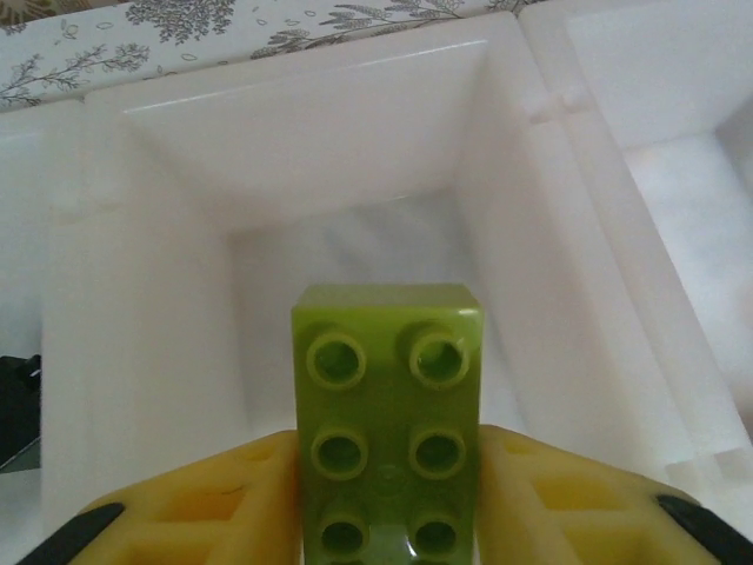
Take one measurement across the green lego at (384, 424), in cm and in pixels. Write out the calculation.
Real span ~ 3.1 cm
Endpoints: (298, 424), (478, 424)
Span in pixels = 478 - 298 = 180 px
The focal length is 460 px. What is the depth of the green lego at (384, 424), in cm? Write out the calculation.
Distance from the camera = focal length * real span / span in pixels = 460 * 3.1 / 180 = 7.9 cm
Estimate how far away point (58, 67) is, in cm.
22.6
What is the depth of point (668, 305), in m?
0.100
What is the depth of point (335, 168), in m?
0.164
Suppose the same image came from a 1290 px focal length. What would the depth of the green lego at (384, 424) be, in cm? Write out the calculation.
Distance from the camera = focal length * real span / span in pixels = 1290 * 3.1 / 180 = 22.2 cm
